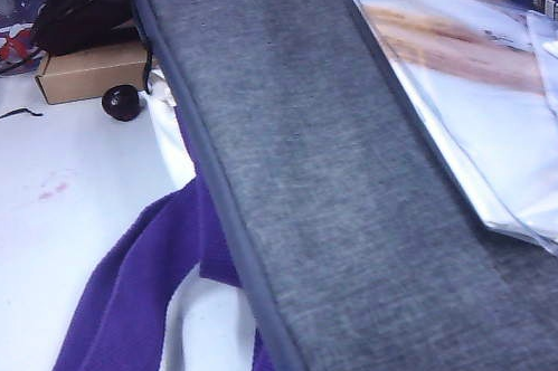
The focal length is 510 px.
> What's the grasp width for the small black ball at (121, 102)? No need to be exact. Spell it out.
Three centimetres
